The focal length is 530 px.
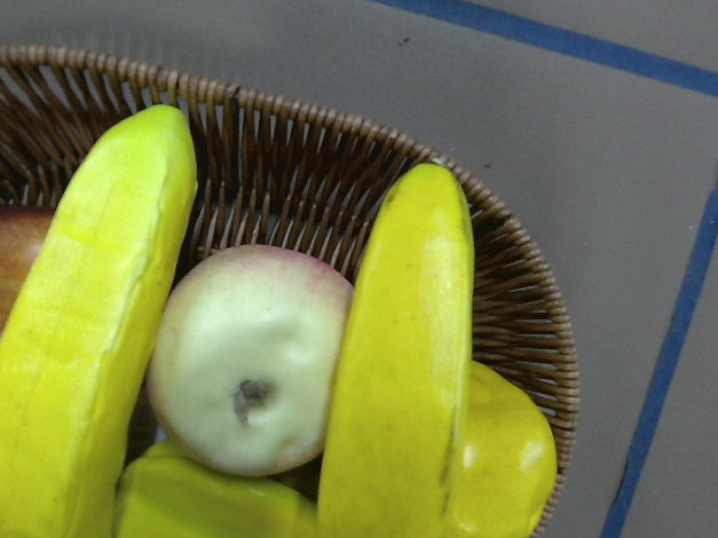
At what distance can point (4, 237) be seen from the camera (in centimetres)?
17.4

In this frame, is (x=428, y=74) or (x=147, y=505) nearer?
(x=147, y=505)

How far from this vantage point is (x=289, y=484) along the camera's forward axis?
0.583 feet

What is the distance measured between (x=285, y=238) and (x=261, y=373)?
8.0 cm

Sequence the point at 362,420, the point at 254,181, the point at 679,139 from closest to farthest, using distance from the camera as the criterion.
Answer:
the point at 362,420 → the point at 254,181 → the point at 679,139

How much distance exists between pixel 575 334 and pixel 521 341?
0.163 feet

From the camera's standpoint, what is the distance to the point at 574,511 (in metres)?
0.262

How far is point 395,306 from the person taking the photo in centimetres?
14.6

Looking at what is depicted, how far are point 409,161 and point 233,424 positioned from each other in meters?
0.108

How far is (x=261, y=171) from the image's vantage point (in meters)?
0.210

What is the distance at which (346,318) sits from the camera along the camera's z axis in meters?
0.170

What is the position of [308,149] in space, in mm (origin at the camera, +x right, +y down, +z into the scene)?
(-19, -45, 198)

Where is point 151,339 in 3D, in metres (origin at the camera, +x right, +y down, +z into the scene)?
(-0.063, 0.021, 0.162)

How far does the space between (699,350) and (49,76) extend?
30.2 cm

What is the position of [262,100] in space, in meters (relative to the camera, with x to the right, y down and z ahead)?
(-0.033, -0.058, 0.181)

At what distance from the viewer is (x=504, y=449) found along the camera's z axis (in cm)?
17.4

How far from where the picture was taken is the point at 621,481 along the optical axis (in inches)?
10.30

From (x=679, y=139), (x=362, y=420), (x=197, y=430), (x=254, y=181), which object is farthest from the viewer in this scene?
(x=679, y=139)

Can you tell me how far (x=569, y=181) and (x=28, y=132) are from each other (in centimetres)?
22.7

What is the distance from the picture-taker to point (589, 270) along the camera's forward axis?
246 millimetres

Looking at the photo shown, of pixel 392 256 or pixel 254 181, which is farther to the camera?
pixel 254 181

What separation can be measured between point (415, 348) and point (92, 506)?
0.102m
